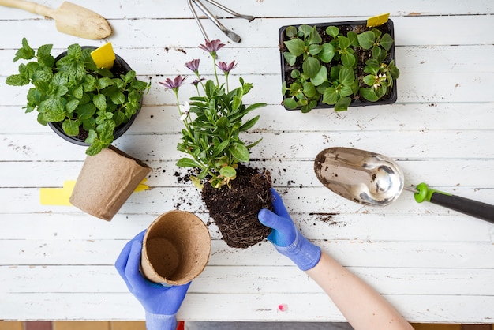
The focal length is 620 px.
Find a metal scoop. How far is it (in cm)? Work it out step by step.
Pixel: (382, 182)
Edges: (314, 162), (492, 214)
Size in the image = sqrt((492 - 314)^2 + (214 - 162)^2) = 185 px
True size: about 28.8 cm
Depth = focal length * true size / size in the image = 620 * 28.8 / 185 = 96.5 cm
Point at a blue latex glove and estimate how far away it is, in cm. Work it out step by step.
Pixel: (289, 235)
Edges: (271, 188), (311, 268)
Size in the image = sqrt((311 - 271)^2 + (268 - 188)^2) = 89 px
True size: about 13.5 cm
Depth = focal length * true size / size in the image = 620 * 13.5 / 89 = 94.0 cm
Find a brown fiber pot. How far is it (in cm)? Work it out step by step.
Pixel: (107, 182)
Edges: (78, 208), (133, 158)
Size in the image = sqrt((133 - 78)^2 + (208 - 158)^2) = 74 px
True size: about 10.7 cm
Depth = focal length * true size / size in the image = 620 * 10.7 / 74 = 89.6 cm
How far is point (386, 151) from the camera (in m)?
0.974
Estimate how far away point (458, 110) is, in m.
0.966
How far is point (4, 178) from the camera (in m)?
0.987
